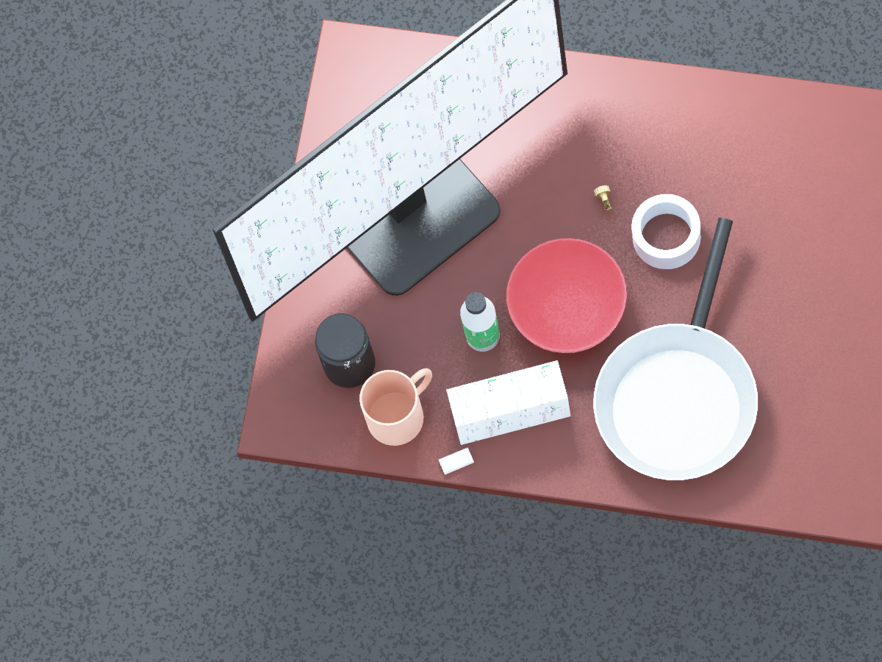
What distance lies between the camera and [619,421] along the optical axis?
16.713 feet

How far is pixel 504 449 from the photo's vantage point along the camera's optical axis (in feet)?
16.730

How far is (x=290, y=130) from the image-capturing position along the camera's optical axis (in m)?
6.044

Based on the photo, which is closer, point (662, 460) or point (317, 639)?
point (662, 460)

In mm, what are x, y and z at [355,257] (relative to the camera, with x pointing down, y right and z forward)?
(-110, -129, 5214)

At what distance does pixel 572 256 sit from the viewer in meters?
5.158

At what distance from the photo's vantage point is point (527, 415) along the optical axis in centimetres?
505.3

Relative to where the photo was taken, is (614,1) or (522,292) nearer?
(522,292)

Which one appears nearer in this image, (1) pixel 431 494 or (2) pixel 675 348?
(2) pixel 675 348

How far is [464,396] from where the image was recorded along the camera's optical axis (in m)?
5.037

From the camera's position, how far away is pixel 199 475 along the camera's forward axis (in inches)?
230.37

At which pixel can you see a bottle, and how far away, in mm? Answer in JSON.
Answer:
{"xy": [480, 322], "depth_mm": 5044}

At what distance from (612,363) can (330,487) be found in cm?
88.2

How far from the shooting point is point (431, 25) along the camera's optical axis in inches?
239.62

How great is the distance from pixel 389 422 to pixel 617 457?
0.348 m

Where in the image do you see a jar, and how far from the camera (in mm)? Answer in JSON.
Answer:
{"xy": [345, 350], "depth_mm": 5034}

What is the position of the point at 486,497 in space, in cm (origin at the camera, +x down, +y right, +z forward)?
(27.9, 7.7, 579.6)

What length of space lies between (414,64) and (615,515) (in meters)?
0.911

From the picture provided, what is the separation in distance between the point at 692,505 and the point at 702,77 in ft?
2.219
